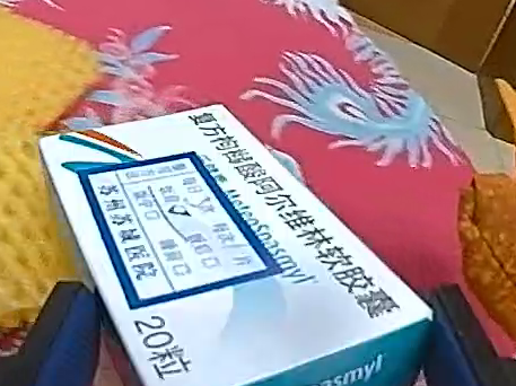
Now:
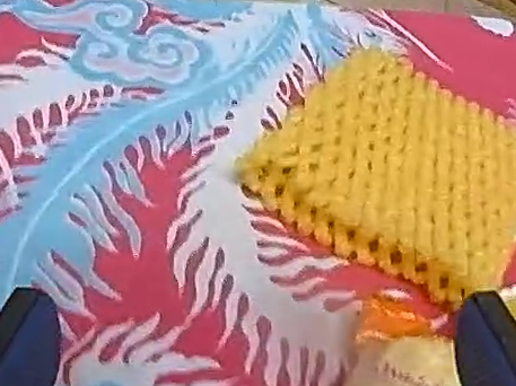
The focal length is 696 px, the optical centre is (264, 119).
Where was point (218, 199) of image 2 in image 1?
out of view
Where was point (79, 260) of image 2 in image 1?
out of view
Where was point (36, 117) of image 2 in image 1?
out of view
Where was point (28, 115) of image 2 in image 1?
out of view
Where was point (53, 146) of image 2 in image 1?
out of view
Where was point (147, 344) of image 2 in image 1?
out of view
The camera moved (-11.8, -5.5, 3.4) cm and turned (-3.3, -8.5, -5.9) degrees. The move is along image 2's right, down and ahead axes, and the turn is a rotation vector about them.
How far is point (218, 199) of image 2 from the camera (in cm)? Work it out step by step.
Same point in image 1: out of view, so can't triangulate
Estimated depth ≈ 20.4 cm
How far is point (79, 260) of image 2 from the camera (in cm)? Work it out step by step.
Same point in image 1: out of view, so can't triangulate
Estimated depth ≈ 17.8 cm
